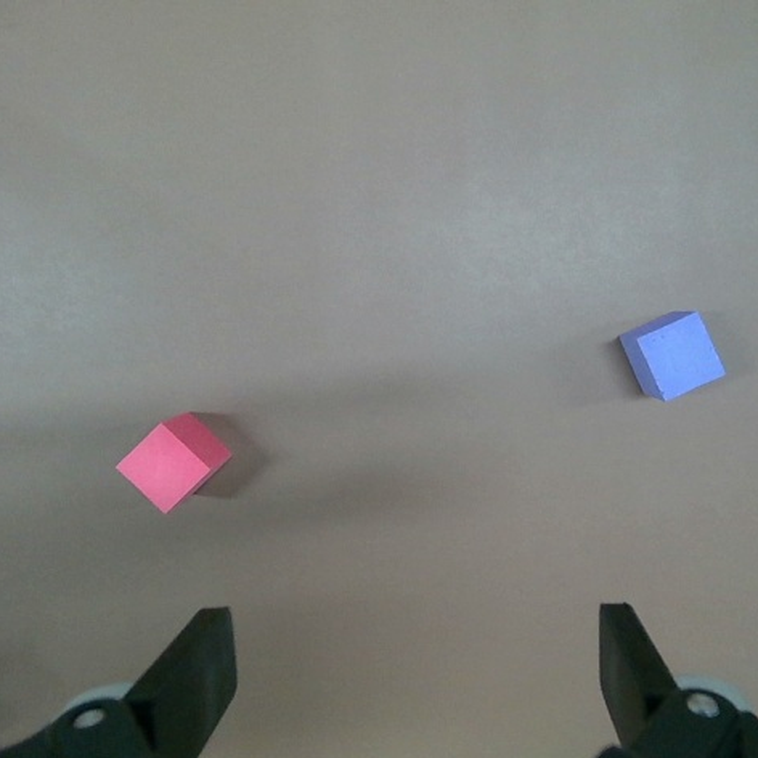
**Setting something down next to the blue block near (672, 354) but not between the blue block near (672, 354) and the red-pink block near (179, 456), which side of the blue block near (672, 354) should it go, right or left?
A: right
B: left**
A

**To tow the red-pink block near (179, 456) further from the centre of the photo, which side of it should the rope be tied to, left or right?
A: right
B: left**
B

**Should the operator aim the camera further right or left to push the blue block near (672, 354) out of the frame sooner?
A: left
B: right**
A

